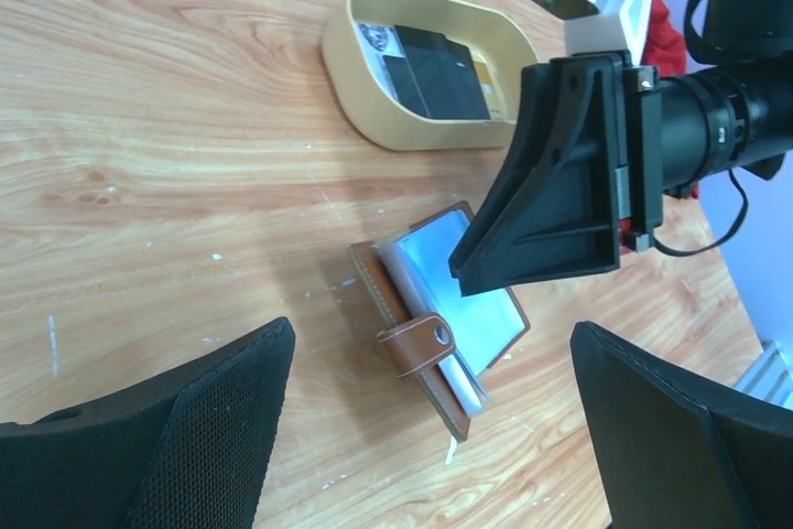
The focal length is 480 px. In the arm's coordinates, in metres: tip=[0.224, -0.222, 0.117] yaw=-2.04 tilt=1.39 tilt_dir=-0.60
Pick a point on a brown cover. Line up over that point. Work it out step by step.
Brown cover: at (415, 347)
Going straight down, the gripper lands at: (295, 389)
Error right in the image: about 0.027 m
Error up in the image: about 0.013 m
Image right, in the arm's axes = (cos(yaw), sin(yaw)) = (cos(-2.04), sin(-2.04)) = (-0.452, -0.892)
Image up, in the arm's axes = (-sin(yaw), cos(yaw)) = (0.892, -0.452)
Move = error right * image right + error up * image up = 0.027 * (-0.452, -0.892) + 0.013 * (0.892, -0.452) = (-0.001, -0.030) m
Target = tip + move = (0.224, -0.222) + (-0.001, -0.030) = (0.223, -0.252) m
Length of the move = sqrt((-0.001)^2 + (-0.030)^2) = 0.030 m
Lined up before moving (within 0.02 m)? 0.030 >= 0.02, so no
